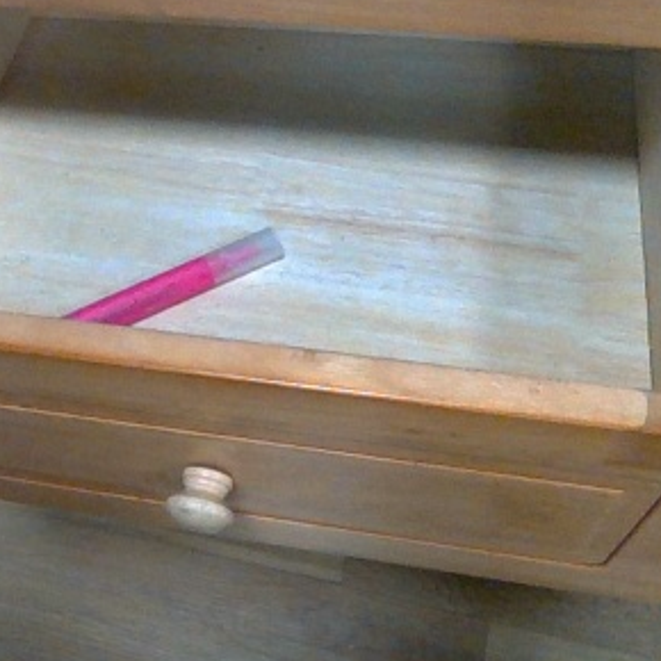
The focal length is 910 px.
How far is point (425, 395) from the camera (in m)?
0.256
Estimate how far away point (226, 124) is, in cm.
46.9
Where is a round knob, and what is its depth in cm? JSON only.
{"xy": [199, 511], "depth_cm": 31.4}
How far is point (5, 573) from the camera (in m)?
0.667
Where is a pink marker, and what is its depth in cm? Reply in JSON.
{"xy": [260, 249], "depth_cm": 41.3}
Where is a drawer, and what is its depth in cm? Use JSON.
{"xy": [559, 425], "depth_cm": 25.1}
